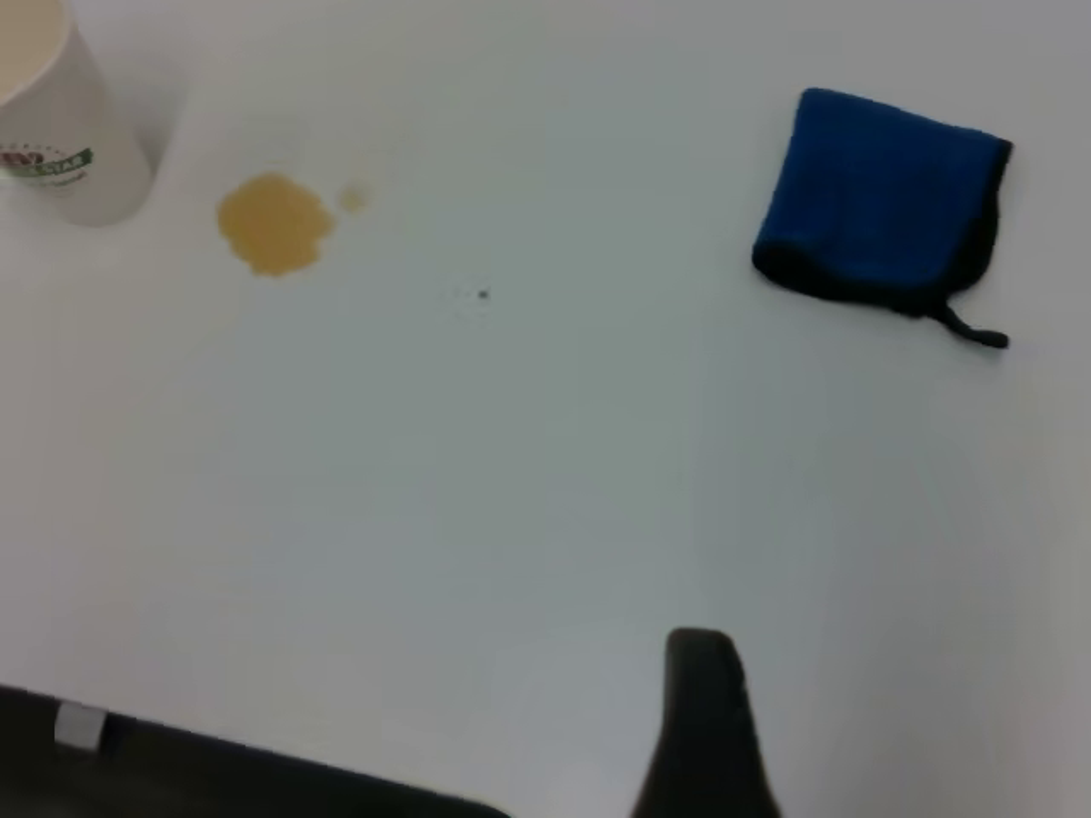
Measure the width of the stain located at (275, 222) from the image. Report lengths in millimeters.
I'd estimate 54 mm.
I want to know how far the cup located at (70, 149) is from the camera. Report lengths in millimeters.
Close to 517 mm.
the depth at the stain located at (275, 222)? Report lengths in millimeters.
574 mm, roughly.
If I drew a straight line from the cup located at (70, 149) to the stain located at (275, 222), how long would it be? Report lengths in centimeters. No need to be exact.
~11 cm
